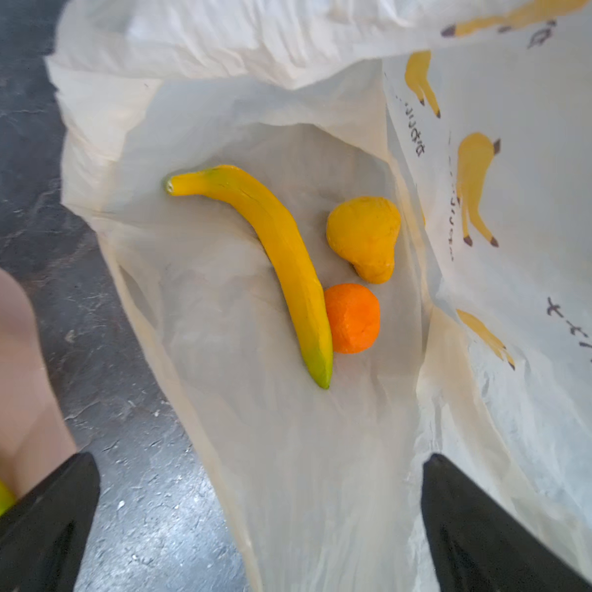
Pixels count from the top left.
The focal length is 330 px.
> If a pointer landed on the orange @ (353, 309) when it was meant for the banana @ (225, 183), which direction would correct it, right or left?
left
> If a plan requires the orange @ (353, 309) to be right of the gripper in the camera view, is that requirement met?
yes
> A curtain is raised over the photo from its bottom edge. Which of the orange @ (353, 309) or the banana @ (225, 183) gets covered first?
the orange
